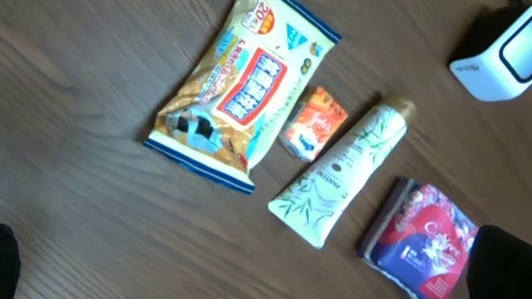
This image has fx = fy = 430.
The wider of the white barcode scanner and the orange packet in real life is the white barcode scanner.
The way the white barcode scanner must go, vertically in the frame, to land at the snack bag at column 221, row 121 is down.
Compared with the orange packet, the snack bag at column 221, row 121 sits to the left in the photo.
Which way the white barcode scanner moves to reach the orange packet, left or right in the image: left.
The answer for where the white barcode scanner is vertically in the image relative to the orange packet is up.
